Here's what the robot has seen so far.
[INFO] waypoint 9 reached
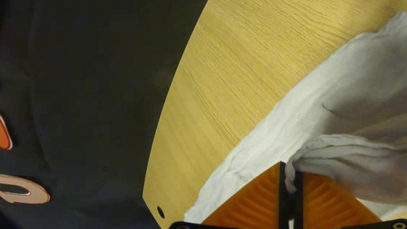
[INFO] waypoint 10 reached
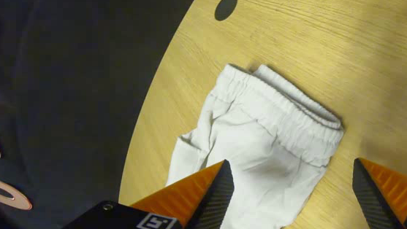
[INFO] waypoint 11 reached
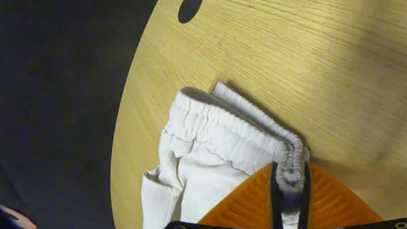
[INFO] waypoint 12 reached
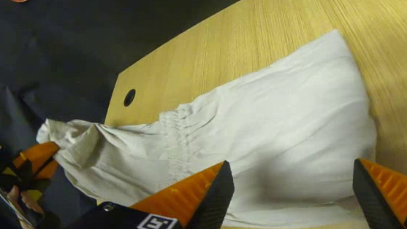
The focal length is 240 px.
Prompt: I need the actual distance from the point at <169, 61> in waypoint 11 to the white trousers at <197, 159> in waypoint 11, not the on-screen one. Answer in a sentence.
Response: The vector from the point at <169, 61> in waypoint 11 to the white trousers at <197, 159> in waypoint 11 has a length of 18.6 centimeters.

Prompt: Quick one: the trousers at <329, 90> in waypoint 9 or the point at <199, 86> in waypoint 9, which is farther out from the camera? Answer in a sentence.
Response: Of the point at <199, 86> in waypoint 9 and the trousers at <329, 90> in waypoint 9, the more distant from the viewpoint is the point at <199, 86> in waypoint 9.

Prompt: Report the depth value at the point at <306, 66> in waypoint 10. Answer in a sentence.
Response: The distance from the camera to the point at <306, 66> in waypoint 10 is 22.8 centimeters.

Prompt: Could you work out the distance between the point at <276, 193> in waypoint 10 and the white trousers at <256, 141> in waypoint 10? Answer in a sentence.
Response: The segment joining the point at <276, 193> in waypoint 10 and the white trousers at <256, 141> in waypoint 10 has a length of 6.4 centimeters.

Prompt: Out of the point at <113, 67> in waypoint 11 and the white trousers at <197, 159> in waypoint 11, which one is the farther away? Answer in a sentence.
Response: Given the point at <113, 67> in waypoint 11 and the white trousers at <197, 159> in waypoint 11, the farther one from the lens is the point at <113, 67> in waypoint 11.

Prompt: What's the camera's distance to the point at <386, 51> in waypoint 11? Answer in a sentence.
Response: The point at <386, 51> in waypoint 11 is at a depth of 11.5 centimeters.

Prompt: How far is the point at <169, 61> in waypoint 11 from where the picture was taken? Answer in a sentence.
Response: The distance from the camera to the point at <169, 61> in waypoint 11 is 33.8 centimeters.

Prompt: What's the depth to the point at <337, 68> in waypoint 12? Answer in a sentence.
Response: The point at <337, 68> in waypoint 12 is at a depth of 20.8 centimeters.

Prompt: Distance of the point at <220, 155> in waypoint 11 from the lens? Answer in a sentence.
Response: In camera coordinates, the point at <220, 155> in waypoint 11 has a depth of 19.4 centimeters.

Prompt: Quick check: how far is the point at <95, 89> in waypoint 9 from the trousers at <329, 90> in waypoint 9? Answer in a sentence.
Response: A string stretched from the point at <95, 89> in waypoint 9 to the trousers at <329, 90> in waypoint 9 would measure 40.3 centimeters.

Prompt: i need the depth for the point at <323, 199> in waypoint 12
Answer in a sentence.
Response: The camera is separated from the point at <323, 199> in waypoint 12 by 17.7 centimeters.

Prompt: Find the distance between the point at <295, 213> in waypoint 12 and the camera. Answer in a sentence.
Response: In camera coordinates, the point at <295, 213> in waypoint 12 has a depth of 19.5 centimeters.

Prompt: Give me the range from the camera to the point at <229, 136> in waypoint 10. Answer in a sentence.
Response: The distance between the lens and the point at <229, 136> in waypoint 10 is 25.6 centimeters.

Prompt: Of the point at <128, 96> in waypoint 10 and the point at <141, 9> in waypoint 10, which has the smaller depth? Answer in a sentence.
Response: Of the point at <141, 9> in waypoint 10 and the point at <128, 96> in waypoint 10, the one nearer the lens is the point at <141, 9> in waypoint 10.

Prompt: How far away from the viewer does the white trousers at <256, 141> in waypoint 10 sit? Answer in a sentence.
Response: Measured from the camera, the white trousers at <256, 141> in waypoint 10 is 22.8 centimeters away.

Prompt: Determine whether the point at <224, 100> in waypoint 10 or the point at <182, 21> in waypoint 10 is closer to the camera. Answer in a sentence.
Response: Comparing how far the point at <224, 100> in waypoint 10 and the point at <182, 21> in waypoint 10 are from the camera, the nearer is the point at <224, 100> in waypoint 10.

